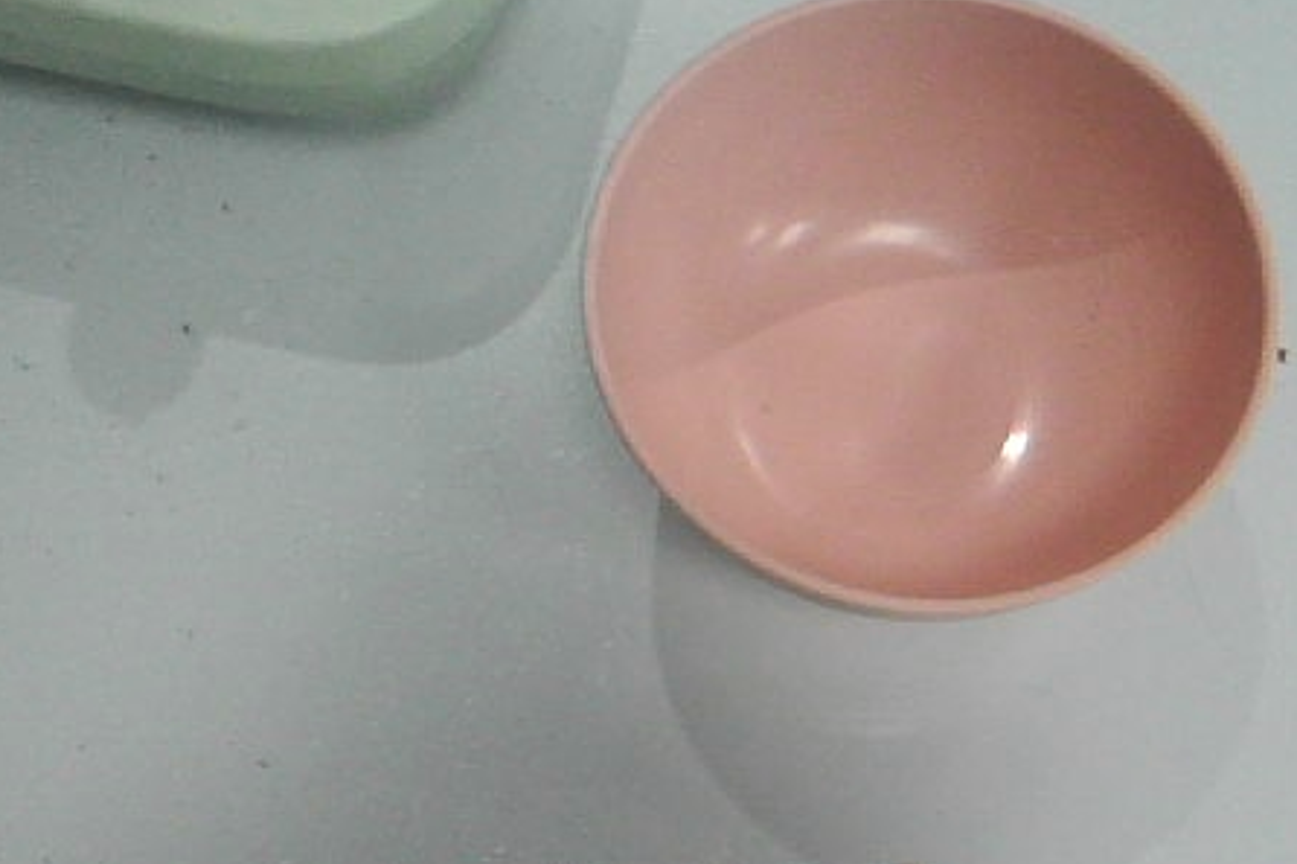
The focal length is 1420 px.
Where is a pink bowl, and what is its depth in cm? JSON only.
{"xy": [932, 295], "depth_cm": 31.7}
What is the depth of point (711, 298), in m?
0.316
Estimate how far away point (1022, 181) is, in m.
0.305
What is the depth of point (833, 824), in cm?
30.0
